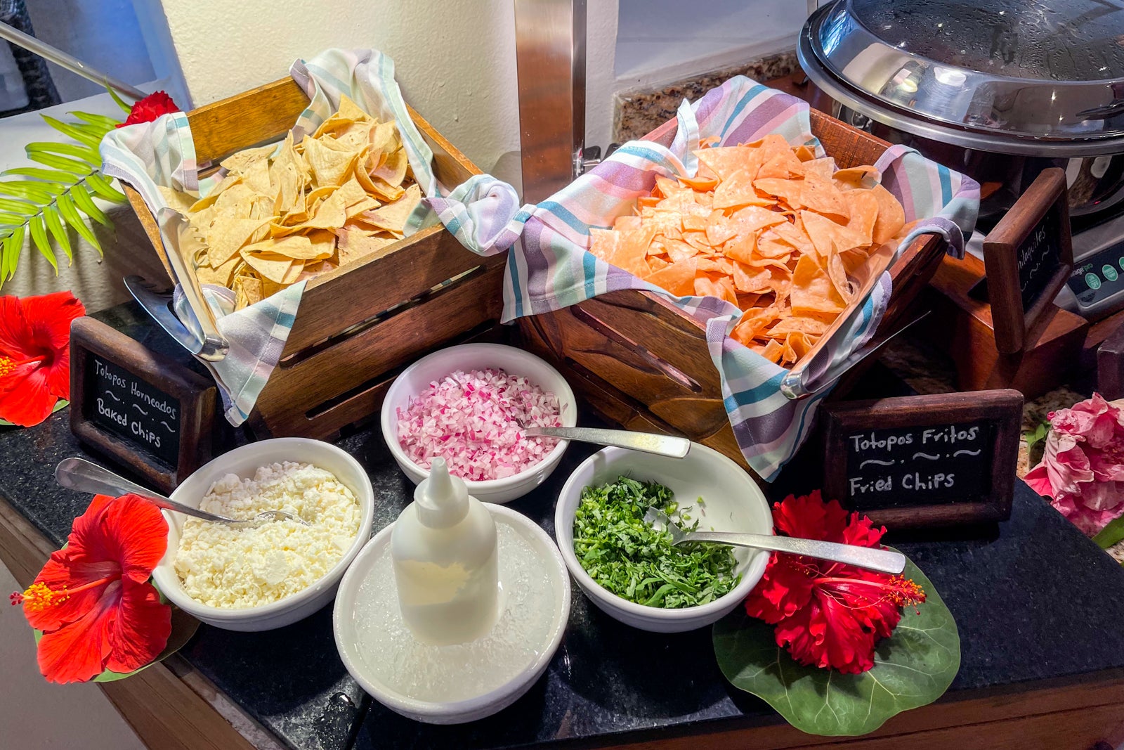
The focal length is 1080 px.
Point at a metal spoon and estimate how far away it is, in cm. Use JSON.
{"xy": [786, 545], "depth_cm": 64.8}
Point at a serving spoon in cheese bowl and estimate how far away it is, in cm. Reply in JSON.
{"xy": [121, 485], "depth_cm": 67.6}
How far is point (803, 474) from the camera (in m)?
0.776
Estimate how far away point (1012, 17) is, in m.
0.813
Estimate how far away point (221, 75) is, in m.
0.848
